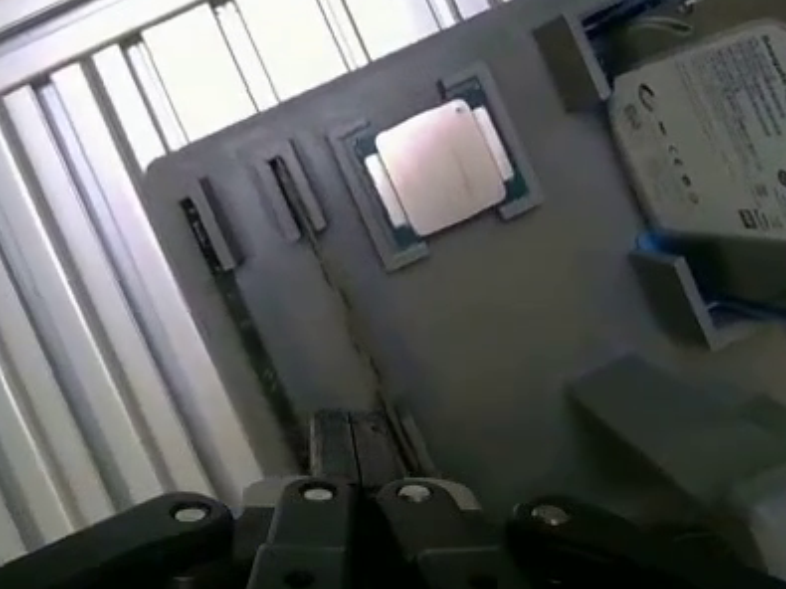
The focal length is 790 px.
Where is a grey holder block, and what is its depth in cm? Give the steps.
Position in the image: (677, 303)
Edges: (631, 254), (729, 344)
Size in the image = sqrt((729 - 631)**2 + (344 - 254)**2) = 133 px
Actual size ~ 4.7 cm
Depth = focal length * actual size / size in the image = 790 * 4.7 / 133 = 27.9 cm
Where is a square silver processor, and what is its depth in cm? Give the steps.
Position in the image: (438, 166)
Edges: (379, 196), (500, 140)
Size in the image = sqrt((500 - 379)**2 + (196 - 140)**2) = 133 px
Actual size ~ 4.9 cm
Depth = focal length * actual size / size in the image = 790 * 4.9 / 133 = 29.1 cm
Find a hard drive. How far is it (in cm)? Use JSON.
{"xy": [765, 104], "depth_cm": 19.8}
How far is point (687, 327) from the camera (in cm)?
27.5
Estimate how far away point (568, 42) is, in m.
0.270
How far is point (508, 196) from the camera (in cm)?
29.2
